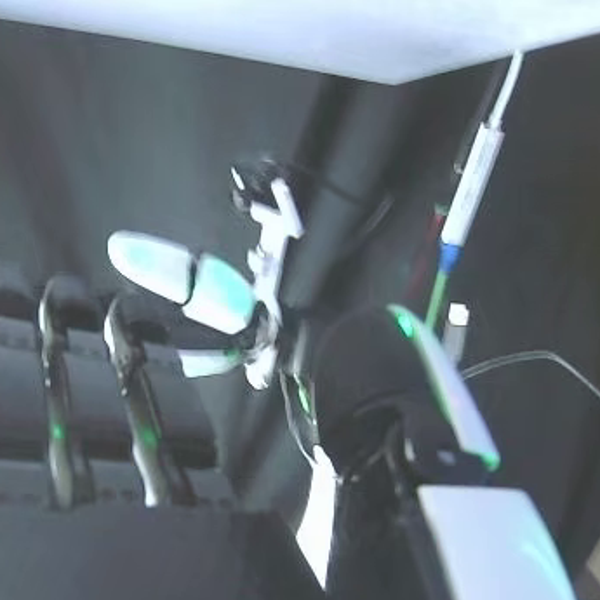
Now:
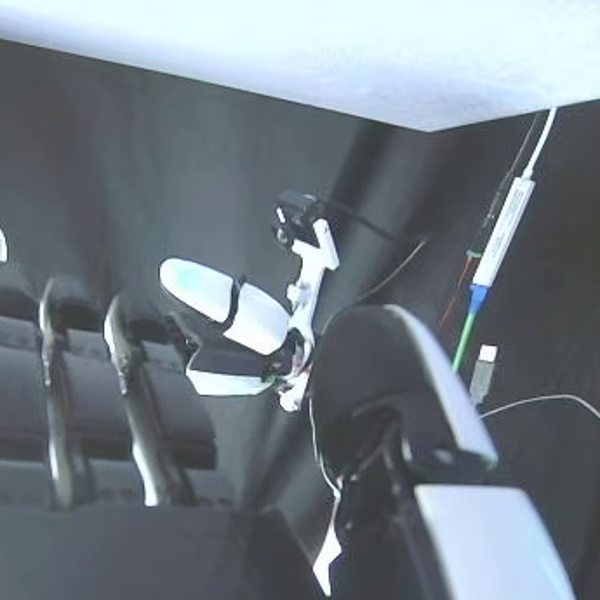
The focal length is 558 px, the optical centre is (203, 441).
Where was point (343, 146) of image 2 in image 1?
[304, 106]
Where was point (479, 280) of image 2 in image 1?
[449, 239]
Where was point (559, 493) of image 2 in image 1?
[538, 450]
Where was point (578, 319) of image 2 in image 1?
[551, 274]
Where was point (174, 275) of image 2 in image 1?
[125, 250]
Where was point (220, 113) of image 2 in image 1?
[172, 76]
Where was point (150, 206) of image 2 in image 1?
[106, 178]
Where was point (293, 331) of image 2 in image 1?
[258, 304]
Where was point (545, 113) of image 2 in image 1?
[509, 60]
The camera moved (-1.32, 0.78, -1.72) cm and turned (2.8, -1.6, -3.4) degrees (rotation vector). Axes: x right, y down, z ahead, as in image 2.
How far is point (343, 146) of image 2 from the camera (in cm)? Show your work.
Match in image 1: (304, 106)
Lens distortion: too large to triangulate
Estimated depth: about 67.5 cm
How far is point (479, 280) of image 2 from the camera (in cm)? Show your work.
Match in image 1: (449, 239)
Lens distortion: small
Without the rotation = (449, 239) rotated by (-2.8, 1.6, 3.4) degrees = (475, 282)
Shift in x = 475 - 479 = -4 px, too small to triangulate
Estimated depth: about 45.7 cm
